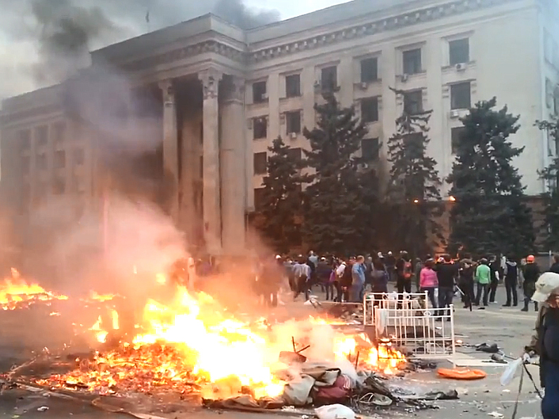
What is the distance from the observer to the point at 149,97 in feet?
107

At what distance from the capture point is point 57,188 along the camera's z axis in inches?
1038

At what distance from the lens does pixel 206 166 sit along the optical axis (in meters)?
38.7

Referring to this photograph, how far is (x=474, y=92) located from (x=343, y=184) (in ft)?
27.5

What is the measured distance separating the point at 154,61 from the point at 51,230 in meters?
11.6

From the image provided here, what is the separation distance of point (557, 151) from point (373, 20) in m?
12.2

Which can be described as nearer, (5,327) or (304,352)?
(304,352)

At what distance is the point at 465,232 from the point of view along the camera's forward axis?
26.9m

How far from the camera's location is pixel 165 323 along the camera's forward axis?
1079 centimetres

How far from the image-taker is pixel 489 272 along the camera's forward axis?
17.7 m

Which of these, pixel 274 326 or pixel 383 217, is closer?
pixel 274 326

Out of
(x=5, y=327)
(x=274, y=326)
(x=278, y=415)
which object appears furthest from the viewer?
(x=5, y=327)

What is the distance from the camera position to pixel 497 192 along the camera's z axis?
27.2 m

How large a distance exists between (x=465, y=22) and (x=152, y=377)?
2986 cm

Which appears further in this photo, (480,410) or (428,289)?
(428,289)

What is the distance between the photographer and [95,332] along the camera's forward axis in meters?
11.6

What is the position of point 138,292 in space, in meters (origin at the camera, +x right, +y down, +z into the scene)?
(-3.62, 2.13, 15.75)

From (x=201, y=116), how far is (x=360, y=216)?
15363 mm

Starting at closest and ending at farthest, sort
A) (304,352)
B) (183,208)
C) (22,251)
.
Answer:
(304,352)
(22,251)
(183,208)

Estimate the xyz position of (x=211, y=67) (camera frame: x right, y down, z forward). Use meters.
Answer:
(-4.20, -8.70, 37.75)

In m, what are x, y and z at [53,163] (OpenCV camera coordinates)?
(-10.07, -2.07, 27.12)

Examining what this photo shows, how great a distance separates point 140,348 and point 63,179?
63.3 ft

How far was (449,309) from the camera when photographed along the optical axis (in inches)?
360
